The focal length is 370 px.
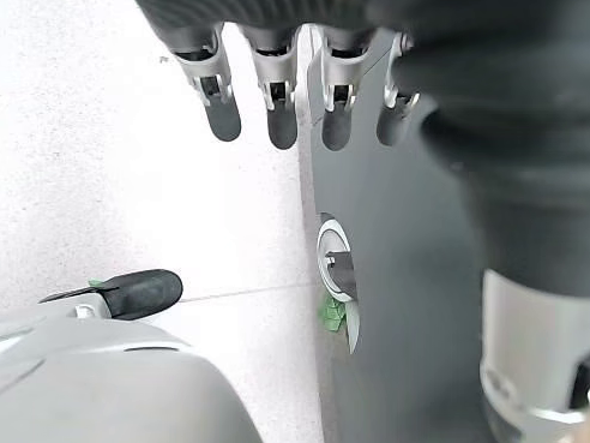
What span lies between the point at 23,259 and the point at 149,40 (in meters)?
0.394

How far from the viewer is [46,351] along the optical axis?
9.09 inches

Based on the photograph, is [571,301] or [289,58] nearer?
[571,301]

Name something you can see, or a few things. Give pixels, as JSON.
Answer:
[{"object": "pale floor", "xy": [77, 181]}]

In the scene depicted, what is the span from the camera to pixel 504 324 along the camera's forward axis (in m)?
0.068

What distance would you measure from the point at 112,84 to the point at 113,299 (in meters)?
0.348

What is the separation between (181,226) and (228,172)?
122 mm

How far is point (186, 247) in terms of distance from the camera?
632mm

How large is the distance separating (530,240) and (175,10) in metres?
0.084

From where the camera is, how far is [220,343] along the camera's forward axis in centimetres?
61.7

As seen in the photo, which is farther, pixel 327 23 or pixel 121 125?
pixel 121 125

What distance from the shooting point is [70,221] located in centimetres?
59.3

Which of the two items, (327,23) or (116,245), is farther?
(116,245)

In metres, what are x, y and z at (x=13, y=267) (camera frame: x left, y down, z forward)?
(0.397, 0.067, 0.566)

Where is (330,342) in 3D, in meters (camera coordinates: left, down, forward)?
(-0.065, 0.223, 0.675)

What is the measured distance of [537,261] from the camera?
5.7cm

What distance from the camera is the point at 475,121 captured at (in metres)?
0.055

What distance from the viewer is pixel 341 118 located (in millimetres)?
183
